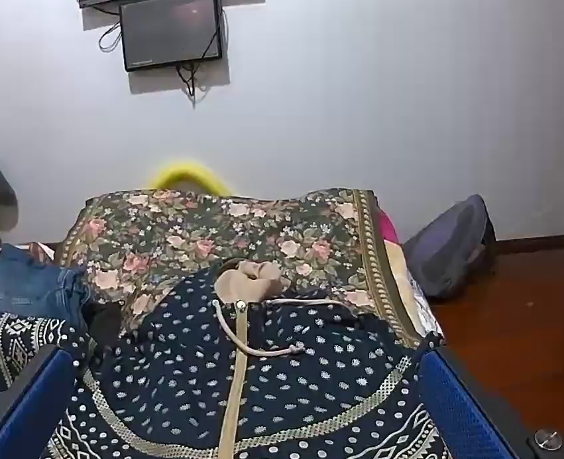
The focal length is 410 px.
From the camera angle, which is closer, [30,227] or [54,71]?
[54,71]

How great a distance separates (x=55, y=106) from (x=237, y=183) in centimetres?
89.8

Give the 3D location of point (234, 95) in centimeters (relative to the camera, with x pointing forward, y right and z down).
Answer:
(159.9, -18.5, -54.4)

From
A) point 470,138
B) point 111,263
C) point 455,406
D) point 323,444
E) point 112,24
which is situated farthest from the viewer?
point 470,138

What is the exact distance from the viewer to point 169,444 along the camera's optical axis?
0.354 meters

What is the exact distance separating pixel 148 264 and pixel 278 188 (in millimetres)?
1019

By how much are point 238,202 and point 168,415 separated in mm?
674

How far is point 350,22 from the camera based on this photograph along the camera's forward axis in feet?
4.909

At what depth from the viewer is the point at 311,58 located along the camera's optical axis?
1550 mm

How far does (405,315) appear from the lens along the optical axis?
731 mm

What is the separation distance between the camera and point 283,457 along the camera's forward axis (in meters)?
0.313

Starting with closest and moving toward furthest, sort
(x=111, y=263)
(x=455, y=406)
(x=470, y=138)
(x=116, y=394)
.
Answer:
(x=455, y=406) < (x=116, y=394) < (x=111, y=263) < (x=470, y=138)

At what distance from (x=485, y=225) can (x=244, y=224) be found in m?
1.087

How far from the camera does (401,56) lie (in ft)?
5.105

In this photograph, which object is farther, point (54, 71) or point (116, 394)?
point (54, 71)

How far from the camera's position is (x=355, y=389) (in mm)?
429

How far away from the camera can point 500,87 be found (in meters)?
1.613

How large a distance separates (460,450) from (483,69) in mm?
1889

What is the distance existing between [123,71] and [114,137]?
294 millimetres

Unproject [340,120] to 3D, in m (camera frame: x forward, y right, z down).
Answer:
(1.656, 0.247, -0.452)

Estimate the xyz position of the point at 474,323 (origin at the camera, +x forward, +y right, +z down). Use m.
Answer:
(1.434, 0.749, 0.355)

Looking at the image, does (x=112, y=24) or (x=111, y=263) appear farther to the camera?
(x=112, y=24)

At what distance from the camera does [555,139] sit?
171.3 centimetres
